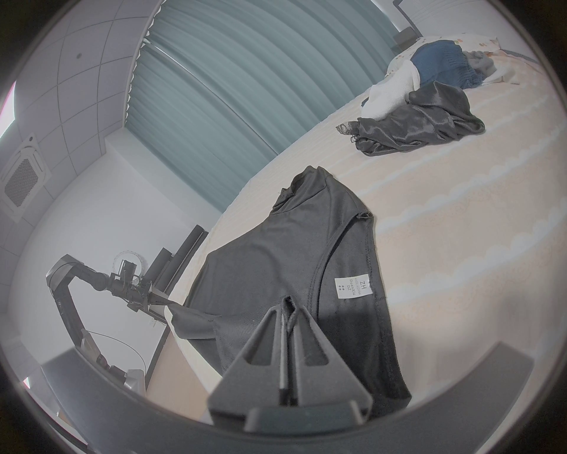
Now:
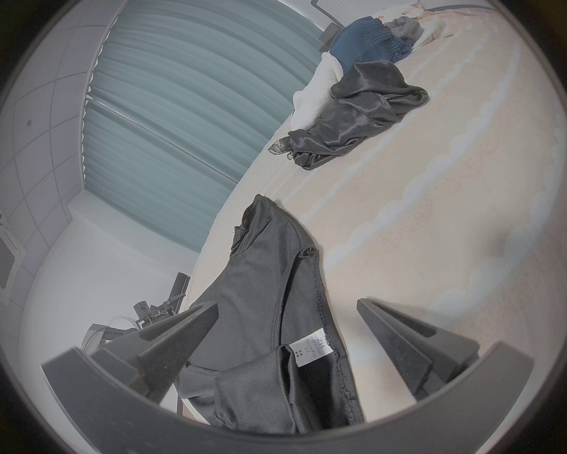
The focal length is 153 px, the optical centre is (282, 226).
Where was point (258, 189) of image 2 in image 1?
[309, 161]
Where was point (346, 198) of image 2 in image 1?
[403, 185]
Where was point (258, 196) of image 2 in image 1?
[309, 167]
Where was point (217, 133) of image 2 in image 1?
[271, 101]
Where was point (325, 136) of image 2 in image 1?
[394, 131]
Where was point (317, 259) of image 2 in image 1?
[371, 223]
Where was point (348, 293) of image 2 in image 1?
[395, 251]
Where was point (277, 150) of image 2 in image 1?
[343, 130]
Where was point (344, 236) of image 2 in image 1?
[397, 211]
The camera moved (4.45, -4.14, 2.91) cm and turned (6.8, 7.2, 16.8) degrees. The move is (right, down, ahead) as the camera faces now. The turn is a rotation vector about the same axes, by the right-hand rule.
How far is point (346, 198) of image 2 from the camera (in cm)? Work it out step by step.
Match in image 1: (403, 185)
Lens distortion: too large to triangulate
Estimated depth ≈ 15.4 cm
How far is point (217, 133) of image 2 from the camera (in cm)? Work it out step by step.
Match in image 1: (271, 101)
Lens distortion: too large to triangulate
Estimated depth ≈ 128.8 cm
